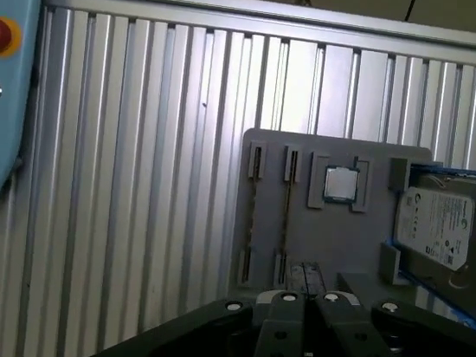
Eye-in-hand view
[request] Can you tell me which is farther away, the square processor chip or the silver hard drive?
[reply] The square processor chip.
[request] What's the camera's distance to the grey fixture tray? Give it in metres.
[reply] 0.363 m.
[request] Width across the square processor chip, please. Give it in metres.
[reply] 0.033 m.
[request] Now find how far the square processor chip at (339, 184) is from the light-blue teach pendant at (13, 67). Give it in metres.
[reply] 0.324 m.
